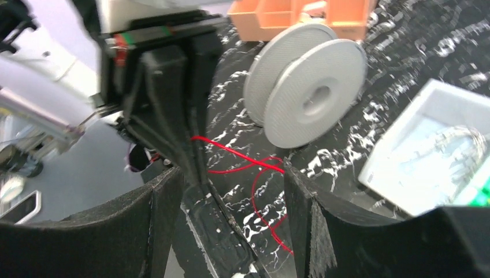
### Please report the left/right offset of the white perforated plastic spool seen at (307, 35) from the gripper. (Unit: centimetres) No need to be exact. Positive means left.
-11

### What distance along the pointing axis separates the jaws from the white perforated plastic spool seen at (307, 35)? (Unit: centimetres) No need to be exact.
28

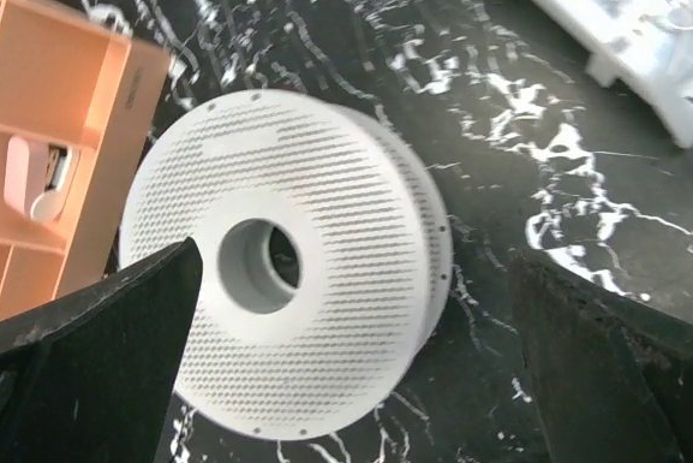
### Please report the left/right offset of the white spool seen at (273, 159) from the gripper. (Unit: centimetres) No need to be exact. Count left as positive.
+4

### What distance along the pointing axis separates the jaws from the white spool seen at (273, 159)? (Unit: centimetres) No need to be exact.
11

